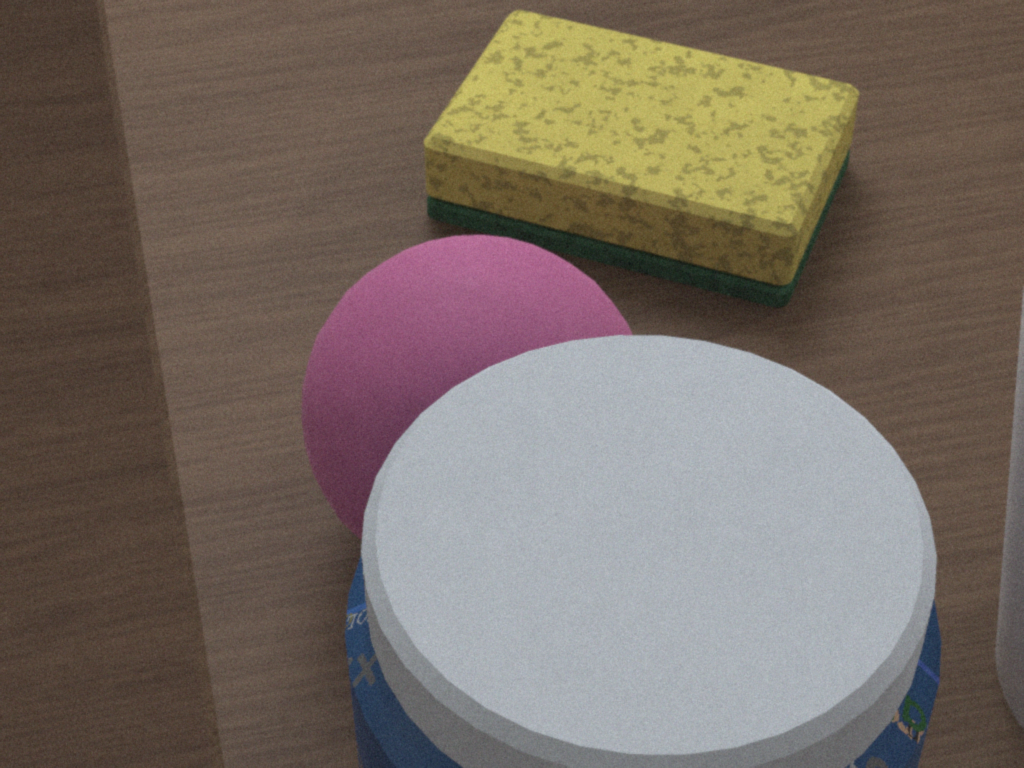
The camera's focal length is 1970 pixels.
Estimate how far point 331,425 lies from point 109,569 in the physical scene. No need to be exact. About 0.95 metres.
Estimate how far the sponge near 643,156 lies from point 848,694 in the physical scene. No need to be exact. About 0.22 metres.
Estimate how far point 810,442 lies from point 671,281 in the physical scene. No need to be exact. About 0.18 metres.
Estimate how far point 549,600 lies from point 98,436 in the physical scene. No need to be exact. About 1.14 metres.
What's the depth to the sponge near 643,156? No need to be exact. About 0.45 metres.
